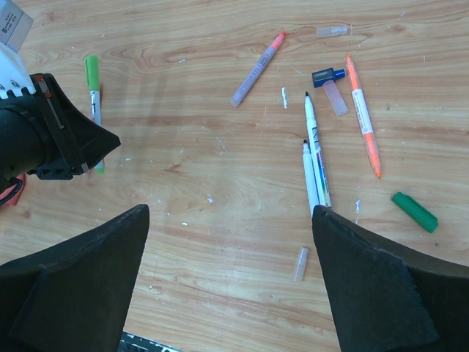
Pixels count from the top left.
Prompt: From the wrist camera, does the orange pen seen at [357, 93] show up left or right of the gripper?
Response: right

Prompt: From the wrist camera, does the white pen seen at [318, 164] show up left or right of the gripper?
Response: right

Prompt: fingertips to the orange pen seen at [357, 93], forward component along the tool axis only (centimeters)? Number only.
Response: 17

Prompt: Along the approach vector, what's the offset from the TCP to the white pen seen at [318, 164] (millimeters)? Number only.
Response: 113

